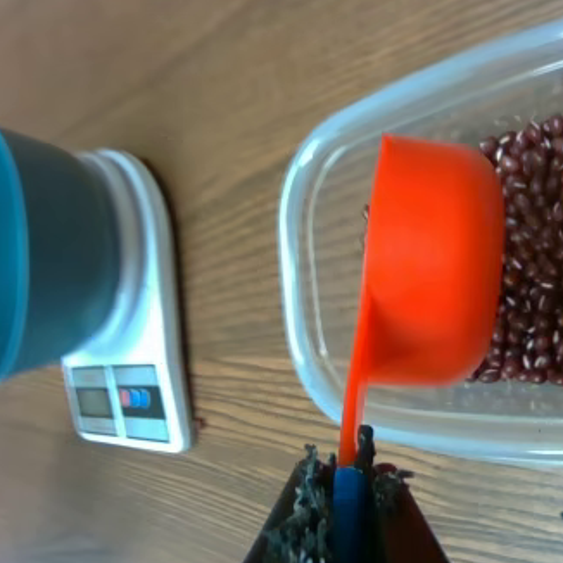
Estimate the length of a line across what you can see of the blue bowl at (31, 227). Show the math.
Physical span ≈ 13.9 cm
Opposite edges: (20, 135), (40, 365)
Span in the image = √((40 - 20)² + (365 - 135)²) = 231 px
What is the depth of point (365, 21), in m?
0.28
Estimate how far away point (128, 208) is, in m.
0.37
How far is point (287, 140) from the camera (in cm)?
32.1
